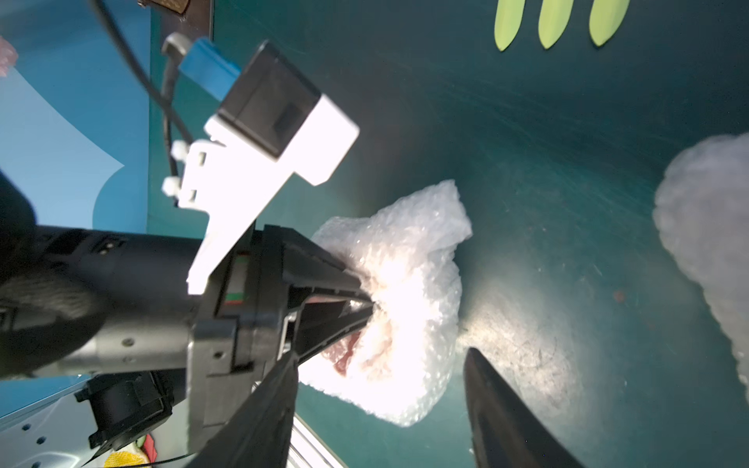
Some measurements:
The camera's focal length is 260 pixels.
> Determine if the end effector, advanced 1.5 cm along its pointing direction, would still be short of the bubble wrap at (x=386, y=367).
Yes
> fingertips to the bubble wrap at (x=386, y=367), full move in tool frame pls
0.6 cm to the right; 4.2 cm down; 3.5 cm forward
